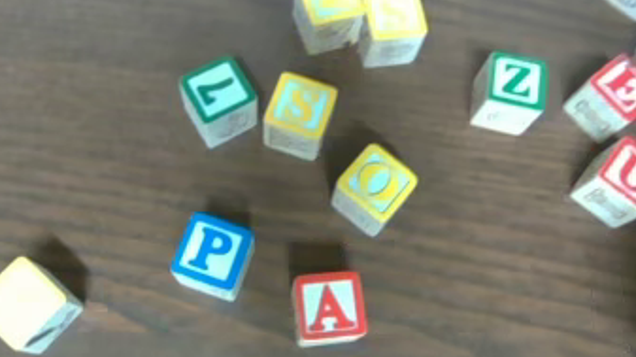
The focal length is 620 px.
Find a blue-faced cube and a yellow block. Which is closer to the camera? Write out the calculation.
Blue-faced cube: pixel (210, 263), depth ≈ 27.7 cm
Yellow block: pixel (395, 17), depth ≈ 32.3 cm
Compare the depths: 27.7 < 32.3
Closer: blue-faced cube
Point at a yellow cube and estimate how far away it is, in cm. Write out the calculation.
Pixel: (295, 116)
Edge pixels: (286, 151), (310, 79)
Size in pixels = √((310 - 286)² + (151 - 79)²) = 76 px
Real size ≈ 3.8 cm
Depth = focal length · real size / size in pixels = 620 · 3.8 / 76 = 31.0 cm
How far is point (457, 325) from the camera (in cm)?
30.4
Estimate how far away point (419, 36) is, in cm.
32.3
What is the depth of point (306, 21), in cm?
32.8
